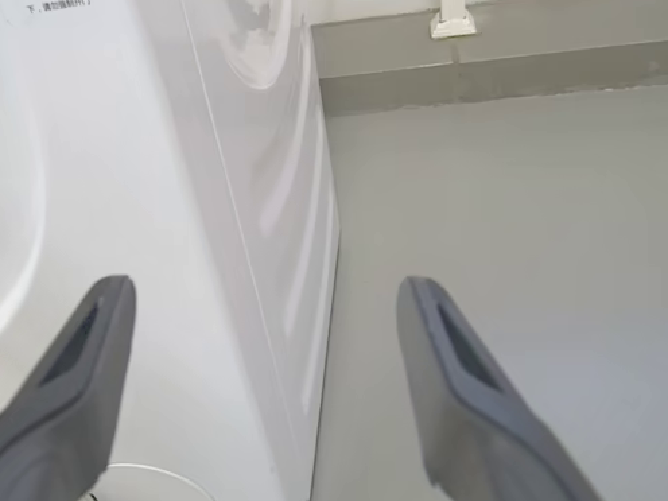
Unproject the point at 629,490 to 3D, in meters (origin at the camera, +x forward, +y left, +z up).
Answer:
(0.534, -0.214, -0.174)

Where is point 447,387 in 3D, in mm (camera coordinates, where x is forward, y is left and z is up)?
(91, -14, -17)

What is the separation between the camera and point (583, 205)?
2.728ft

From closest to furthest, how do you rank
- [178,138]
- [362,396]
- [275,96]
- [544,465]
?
[544,465], [178,138], [275,96], [362,396]

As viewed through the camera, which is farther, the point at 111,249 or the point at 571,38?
the point at 571,38

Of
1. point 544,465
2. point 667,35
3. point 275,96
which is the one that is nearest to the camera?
point 544,465

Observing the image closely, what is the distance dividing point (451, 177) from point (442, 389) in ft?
2.790

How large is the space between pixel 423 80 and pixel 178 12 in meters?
0.819

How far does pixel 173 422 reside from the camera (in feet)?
1.367

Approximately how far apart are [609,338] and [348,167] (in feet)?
1.458

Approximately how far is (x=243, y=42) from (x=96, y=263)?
5.99 inches

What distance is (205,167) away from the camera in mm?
320

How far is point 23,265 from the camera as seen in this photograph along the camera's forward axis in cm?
35.3

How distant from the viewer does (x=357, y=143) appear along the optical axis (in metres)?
1.034

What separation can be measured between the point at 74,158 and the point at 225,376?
15.8 cm

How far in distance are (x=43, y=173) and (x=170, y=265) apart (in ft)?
0.255

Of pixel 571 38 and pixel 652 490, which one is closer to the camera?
pixel 652 490

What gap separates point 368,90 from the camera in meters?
1.073

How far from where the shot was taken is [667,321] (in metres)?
0.668

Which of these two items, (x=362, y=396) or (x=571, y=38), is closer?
(x=362, y=396)

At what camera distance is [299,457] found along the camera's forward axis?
493mm

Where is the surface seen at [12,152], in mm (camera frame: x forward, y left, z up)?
(314, 160, 48)

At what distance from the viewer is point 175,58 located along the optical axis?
0.936 ft
